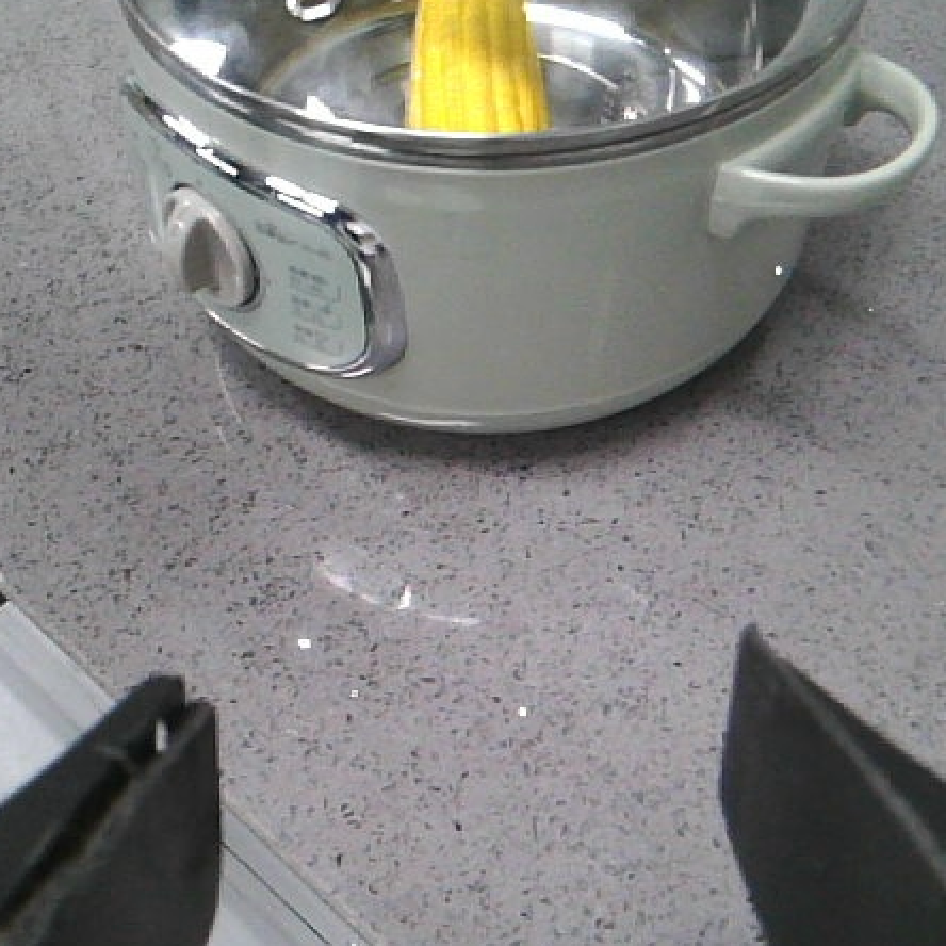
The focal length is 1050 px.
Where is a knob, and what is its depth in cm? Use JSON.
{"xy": [207, 256], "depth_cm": 32.5}
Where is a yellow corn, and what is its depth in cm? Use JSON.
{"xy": [474, 71], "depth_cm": 36.1}
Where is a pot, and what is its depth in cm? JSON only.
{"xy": [435, 280], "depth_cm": 29.8}
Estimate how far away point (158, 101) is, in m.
0.315
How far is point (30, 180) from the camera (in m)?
0.476
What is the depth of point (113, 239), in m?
0.452
